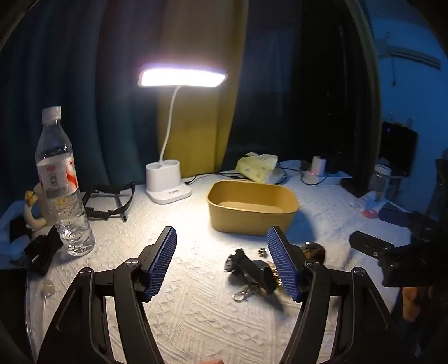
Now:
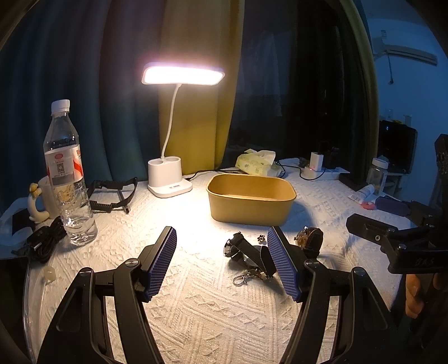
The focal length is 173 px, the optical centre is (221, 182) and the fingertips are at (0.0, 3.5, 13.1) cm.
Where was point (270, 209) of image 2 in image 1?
[272, 221]
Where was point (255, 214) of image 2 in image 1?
[256, 225]
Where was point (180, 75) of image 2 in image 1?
[179, 77]
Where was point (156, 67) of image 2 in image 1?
[154, 69]
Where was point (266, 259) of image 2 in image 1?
[266, 276]
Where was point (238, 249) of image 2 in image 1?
[239, 266]
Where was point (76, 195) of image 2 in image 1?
[71, 205]
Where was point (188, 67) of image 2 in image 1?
[188, 68]
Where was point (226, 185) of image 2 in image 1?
[226, 192]
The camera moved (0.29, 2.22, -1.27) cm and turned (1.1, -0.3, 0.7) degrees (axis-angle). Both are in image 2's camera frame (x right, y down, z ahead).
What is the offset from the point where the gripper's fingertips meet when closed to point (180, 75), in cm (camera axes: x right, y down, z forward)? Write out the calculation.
In image 1: (179, 77)
Lens distortion: too large to triangulate
Estimated depth: about 25.3 cm
Right of the camera: about -7.3 cm
Down from the camera: about -18.7 cm
From the fingertips = (right, down, depth) - fingertips = (-7.3, -18.7, 25.3) - (0.0, 3.5, 13.1) = (-7.3, -22.2, 12.2) cm
Between the fingers? no
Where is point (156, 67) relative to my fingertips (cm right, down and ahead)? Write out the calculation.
In image 1: (154, 69)
Lens distortion: too large to triangulate
Estimated depth: about 20.8 cm
Right of the camera: about -10.1 cm
Down from the camera: about -17.8 cm
From the fingertips = (right, down, depth) - fingertips = (-10.1, -17.8, 20.8) - (0.0, 3.5, 13.1) = (-10.1, -21.3, 7.7) cm
Between the fingers? no
